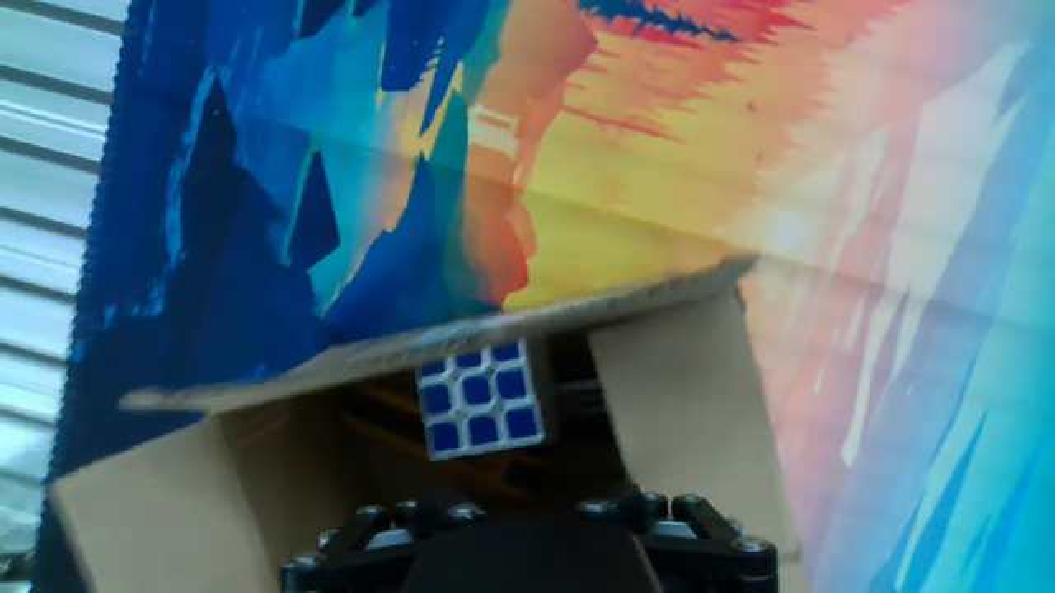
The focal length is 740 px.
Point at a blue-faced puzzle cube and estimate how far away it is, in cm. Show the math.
Position in the image: (485, 389)
Opposite edges: (421, 410), (549, 389)
Size in the image = sqrt((549 - 421)^2 + (410 - 389)^2) = 130 px
Real size: about 6.2 cm
Distance from the camera = focal length * real size / size in the image = 740 * 6.2 / 130 = 35.3 cm
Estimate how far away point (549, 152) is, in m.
0.412
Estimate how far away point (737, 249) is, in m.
0.412
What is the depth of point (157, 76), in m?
0.418
